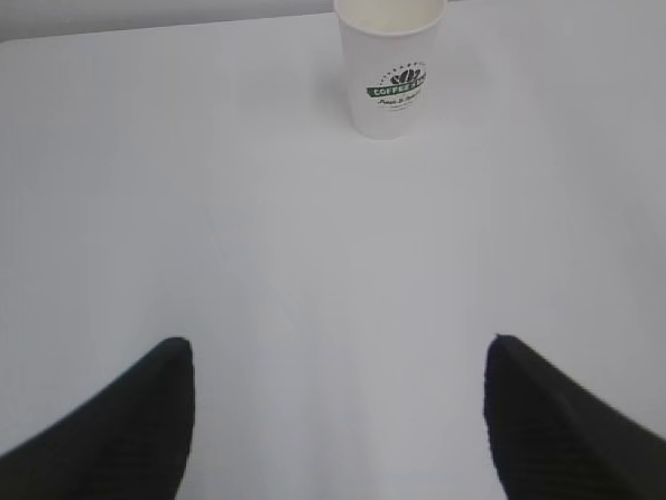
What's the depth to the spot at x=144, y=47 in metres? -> It's roughly 0.594 m from the lens.
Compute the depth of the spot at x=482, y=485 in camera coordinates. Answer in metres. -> 0.327 m.
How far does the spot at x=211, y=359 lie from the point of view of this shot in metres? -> Its depth is about 0.379 m.
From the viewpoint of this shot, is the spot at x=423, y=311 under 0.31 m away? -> no
